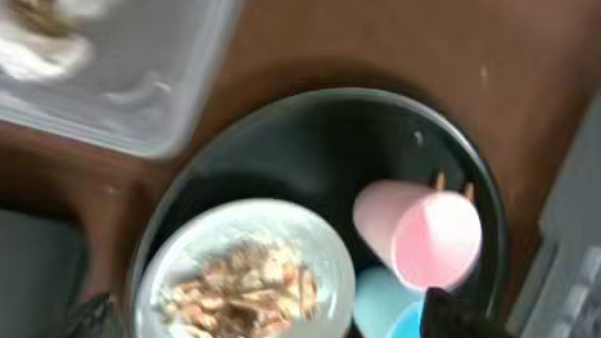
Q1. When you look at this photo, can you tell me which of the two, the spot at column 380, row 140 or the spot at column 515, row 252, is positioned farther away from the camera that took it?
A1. The spot at column 515, row 252

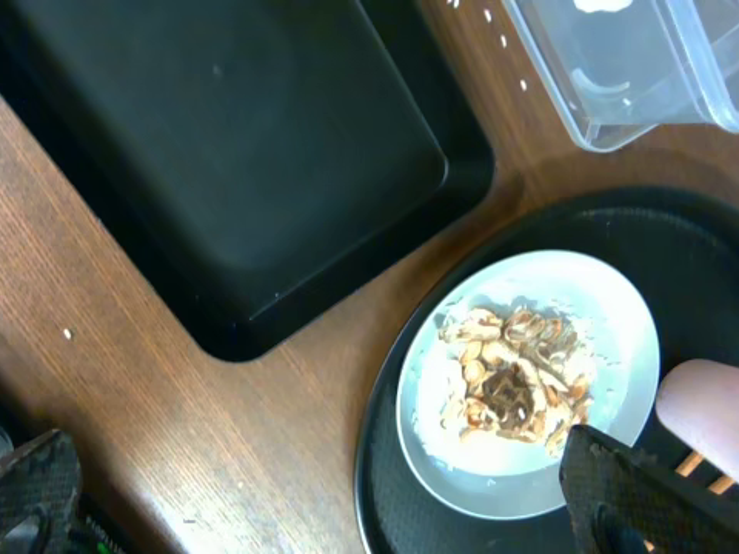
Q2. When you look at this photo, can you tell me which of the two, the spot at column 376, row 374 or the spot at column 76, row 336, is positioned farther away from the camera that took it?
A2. The spot at column 376, row 374

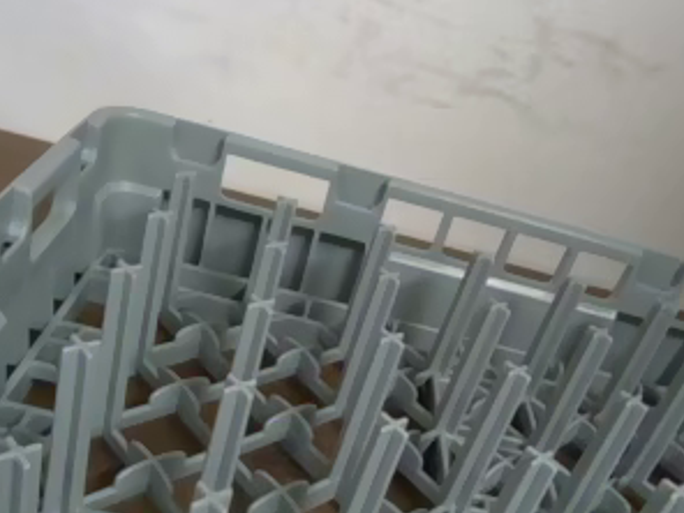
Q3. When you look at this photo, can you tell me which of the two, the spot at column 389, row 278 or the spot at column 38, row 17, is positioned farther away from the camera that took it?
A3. The spot at column 38, row 17

